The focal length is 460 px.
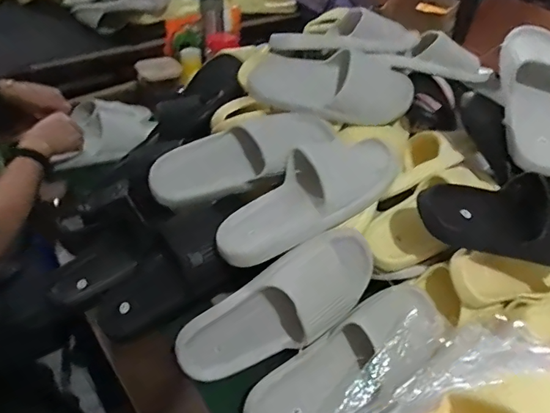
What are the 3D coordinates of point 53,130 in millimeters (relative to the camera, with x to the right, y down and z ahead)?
(-398, -137, 825)

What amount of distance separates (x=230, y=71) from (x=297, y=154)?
0.326m

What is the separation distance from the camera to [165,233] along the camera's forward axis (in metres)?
0.635

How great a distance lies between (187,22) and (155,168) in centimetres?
68.2

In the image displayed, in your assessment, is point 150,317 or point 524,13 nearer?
point 150,317

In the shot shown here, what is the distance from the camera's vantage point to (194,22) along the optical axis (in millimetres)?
1183

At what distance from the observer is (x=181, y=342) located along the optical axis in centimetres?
55.9

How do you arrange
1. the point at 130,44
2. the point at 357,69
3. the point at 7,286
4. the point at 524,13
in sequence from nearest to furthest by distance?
the point at 357,69 → the point at 7,286 → the point at 130,44 → the point at 524,13

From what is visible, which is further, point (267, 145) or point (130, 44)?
point (130, 44)

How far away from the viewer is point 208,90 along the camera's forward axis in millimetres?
883

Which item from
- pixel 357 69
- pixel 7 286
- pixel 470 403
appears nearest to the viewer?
pixel 470 403

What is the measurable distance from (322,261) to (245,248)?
0.319 feet

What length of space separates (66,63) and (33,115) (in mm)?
164

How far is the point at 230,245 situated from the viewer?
0.581m

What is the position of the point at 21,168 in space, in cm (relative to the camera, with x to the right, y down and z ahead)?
(-44.5, -6.6, 80.6)

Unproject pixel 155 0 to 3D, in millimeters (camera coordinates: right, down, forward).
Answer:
(-306, -528, 1176)

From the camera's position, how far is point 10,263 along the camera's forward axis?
30.84 inches

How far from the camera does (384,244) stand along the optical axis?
0.636 meters

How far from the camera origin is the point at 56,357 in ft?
3.873

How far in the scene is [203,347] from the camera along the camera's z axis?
562 millimetres

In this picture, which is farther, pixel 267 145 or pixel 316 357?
pixel 267 145

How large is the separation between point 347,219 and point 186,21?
83.2 cm

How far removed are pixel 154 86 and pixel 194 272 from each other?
75.6cm
